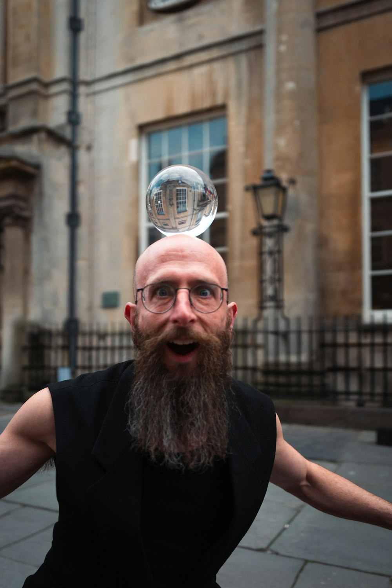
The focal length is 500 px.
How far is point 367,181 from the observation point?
738cm

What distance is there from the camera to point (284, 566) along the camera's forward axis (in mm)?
2637

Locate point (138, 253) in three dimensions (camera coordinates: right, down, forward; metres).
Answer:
(-1.05, -0.74, 9.04)

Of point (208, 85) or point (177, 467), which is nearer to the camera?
point (177, 467)

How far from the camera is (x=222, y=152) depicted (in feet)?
27.9

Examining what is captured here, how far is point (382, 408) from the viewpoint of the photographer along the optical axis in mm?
6341

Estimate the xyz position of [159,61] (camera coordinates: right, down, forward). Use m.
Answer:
(-0.64, -4.09, 8.79)

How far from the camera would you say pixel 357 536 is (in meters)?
2.99

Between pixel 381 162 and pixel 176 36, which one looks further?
pixel 176 36

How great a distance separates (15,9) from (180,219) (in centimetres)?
1016

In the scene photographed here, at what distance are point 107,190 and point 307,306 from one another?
450 centimetres

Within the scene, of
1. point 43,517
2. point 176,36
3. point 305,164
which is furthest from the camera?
point 176,36

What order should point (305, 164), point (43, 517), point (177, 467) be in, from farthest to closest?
point (305, 164)
point (43, 517)
point (177, 467)

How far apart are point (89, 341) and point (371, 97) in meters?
6.04

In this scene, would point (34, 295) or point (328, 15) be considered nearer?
point (328, 15)

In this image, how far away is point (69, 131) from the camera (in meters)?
9.58

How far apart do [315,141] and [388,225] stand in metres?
1.62

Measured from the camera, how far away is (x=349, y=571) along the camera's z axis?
2.55 m

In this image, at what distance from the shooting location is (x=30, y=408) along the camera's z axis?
1.41 meters

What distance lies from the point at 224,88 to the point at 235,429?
7.68 m

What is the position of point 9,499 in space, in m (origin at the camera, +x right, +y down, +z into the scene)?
(-1.39, 1.54, 3.74)

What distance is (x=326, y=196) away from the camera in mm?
7406

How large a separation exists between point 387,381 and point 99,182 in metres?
6.14
